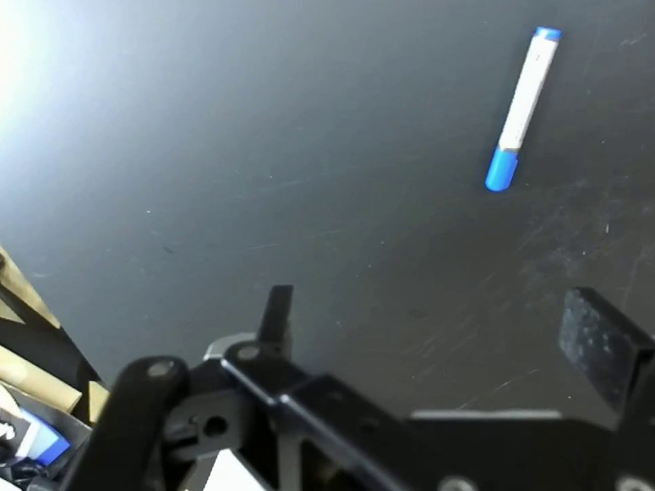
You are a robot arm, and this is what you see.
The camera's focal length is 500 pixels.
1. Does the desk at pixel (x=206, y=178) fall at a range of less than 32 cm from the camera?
no
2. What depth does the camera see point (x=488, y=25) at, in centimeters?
Close to 37.8 cm.
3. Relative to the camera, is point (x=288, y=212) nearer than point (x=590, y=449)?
no
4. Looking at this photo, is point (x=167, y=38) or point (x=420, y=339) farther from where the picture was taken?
Point (x=420, y=339) is further away.
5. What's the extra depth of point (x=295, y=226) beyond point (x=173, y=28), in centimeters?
About 7.8 cm further away.
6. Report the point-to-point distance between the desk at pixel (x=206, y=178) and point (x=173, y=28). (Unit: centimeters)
About 13.4 cm apart.
